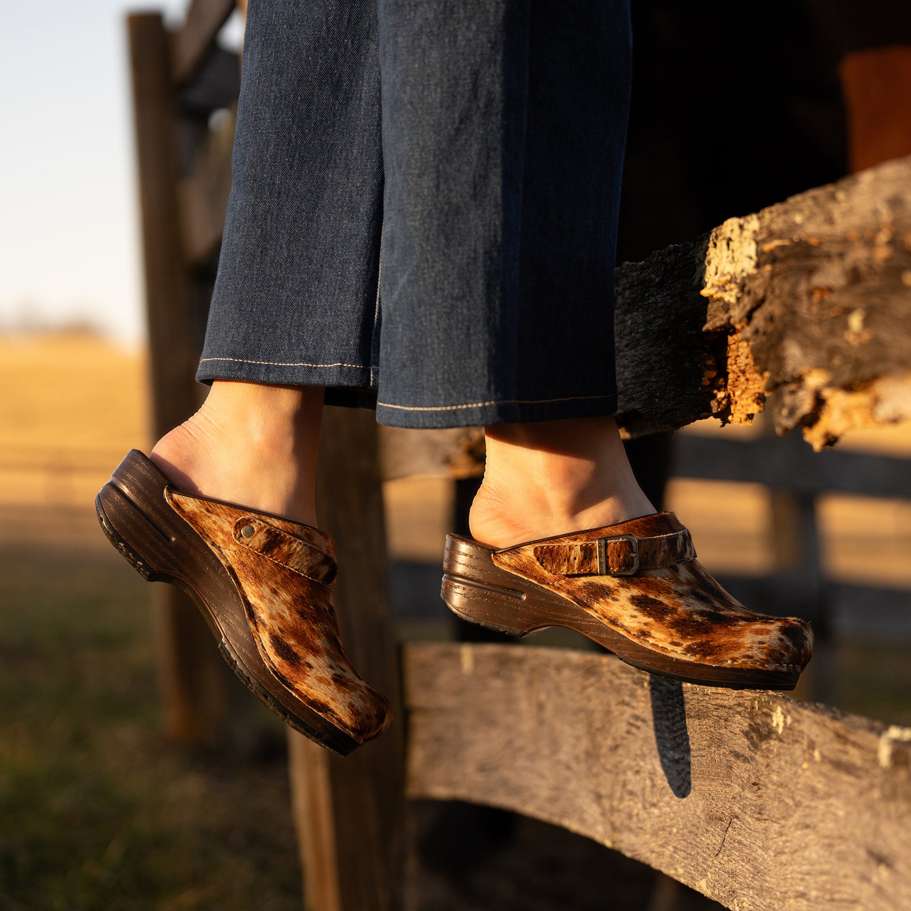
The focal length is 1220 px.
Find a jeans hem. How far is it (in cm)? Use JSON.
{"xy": [494, 411], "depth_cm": 79.7}
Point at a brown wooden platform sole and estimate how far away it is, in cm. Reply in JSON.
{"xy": [549, 608], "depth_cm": 86.1}
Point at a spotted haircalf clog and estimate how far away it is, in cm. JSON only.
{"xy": [629, 603], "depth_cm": 82.7}
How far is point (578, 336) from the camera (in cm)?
82.2
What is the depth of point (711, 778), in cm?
90.6
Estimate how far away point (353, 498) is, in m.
1.276
